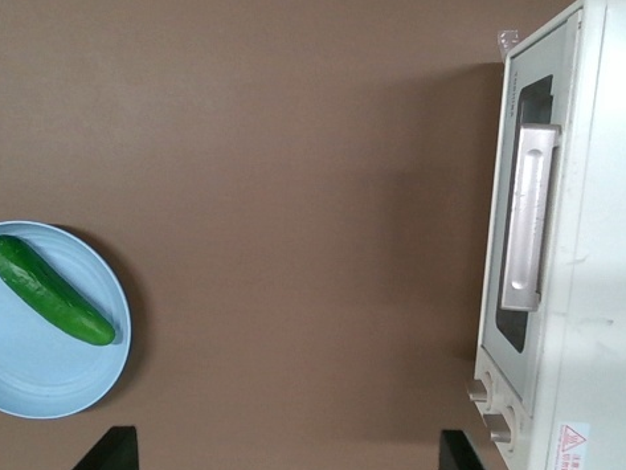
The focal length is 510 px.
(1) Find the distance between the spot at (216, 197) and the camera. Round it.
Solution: Roughly 0.56 metres
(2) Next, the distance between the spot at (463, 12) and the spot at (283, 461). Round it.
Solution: Roughly 0.54 metres
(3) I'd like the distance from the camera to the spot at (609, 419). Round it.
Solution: Roughly 0.36 metres
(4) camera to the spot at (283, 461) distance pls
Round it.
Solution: Roughly 0.60 metres
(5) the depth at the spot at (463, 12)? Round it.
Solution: Roughly 0.53 metres
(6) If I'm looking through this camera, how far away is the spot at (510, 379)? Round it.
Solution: Roughly 0.44 metres
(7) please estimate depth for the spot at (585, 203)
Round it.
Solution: Roughly 0.34 metres
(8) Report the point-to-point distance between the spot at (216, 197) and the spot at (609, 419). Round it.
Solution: Roughly 0.42 metres
